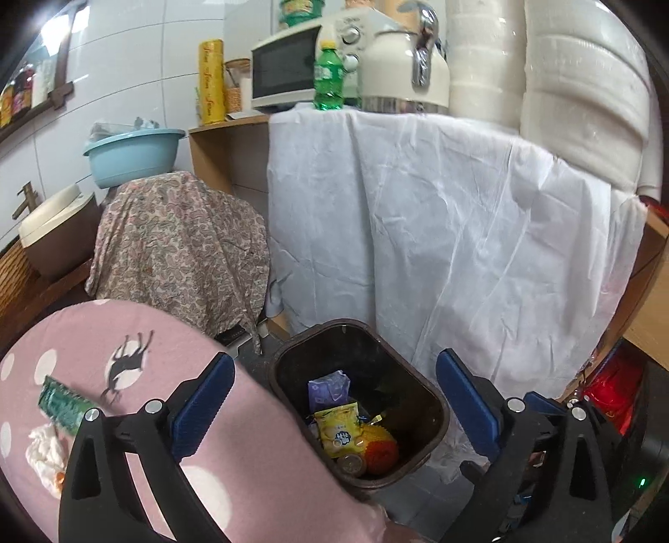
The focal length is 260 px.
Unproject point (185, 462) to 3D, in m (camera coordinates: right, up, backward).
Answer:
(-0.126, -0.153, -0.145)

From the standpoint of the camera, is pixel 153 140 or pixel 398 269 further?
pixel 153 140

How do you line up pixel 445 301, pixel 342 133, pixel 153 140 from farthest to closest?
pixel 153 140, pixel 342 133, pixel 445 301

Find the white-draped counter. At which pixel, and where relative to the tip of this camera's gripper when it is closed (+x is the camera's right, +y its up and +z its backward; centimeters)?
(460, 234), offset (17.5, 9.9, -19.4)

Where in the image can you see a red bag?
(612, 388)

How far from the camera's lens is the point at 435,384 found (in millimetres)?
440

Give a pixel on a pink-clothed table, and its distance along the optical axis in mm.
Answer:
[166, 346], 242 mm

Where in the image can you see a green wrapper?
(62, 407)

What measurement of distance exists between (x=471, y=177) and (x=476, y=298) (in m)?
0.171

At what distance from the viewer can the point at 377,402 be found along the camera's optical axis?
0.556m

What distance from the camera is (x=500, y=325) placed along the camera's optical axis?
312 mm

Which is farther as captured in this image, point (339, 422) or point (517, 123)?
point (339, 422)

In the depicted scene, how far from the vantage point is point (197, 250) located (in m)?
0.656

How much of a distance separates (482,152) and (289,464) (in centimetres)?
41.0

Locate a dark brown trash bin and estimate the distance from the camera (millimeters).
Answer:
(435, 411), 362 millimeters

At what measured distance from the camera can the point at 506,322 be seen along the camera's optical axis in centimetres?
30.5

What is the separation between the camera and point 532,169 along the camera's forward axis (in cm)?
23.2

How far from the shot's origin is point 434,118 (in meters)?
0.309

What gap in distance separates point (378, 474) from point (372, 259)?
0.475m

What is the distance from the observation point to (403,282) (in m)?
0.417

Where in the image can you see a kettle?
[403, 62]

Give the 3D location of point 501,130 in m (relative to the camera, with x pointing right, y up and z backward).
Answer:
(0.259, 0.233, -0.287)

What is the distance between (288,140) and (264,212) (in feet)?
1.858
